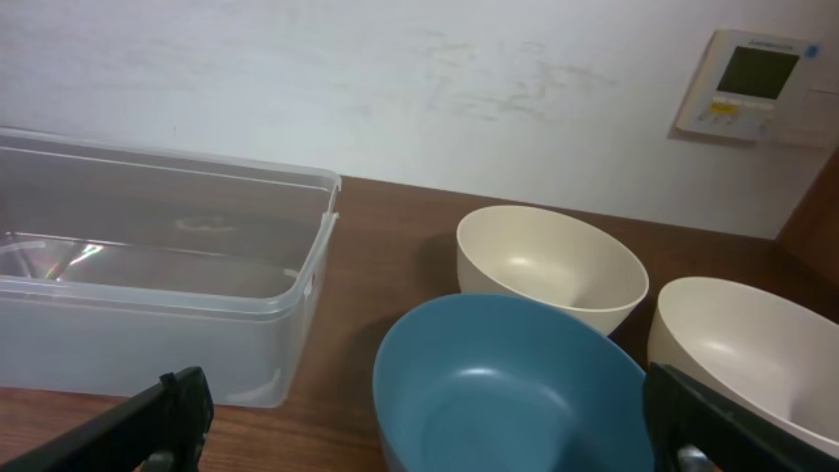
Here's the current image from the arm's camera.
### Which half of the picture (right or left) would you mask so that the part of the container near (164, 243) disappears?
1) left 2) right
1

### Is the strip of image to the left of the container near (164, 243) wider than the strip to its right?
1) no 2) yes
1

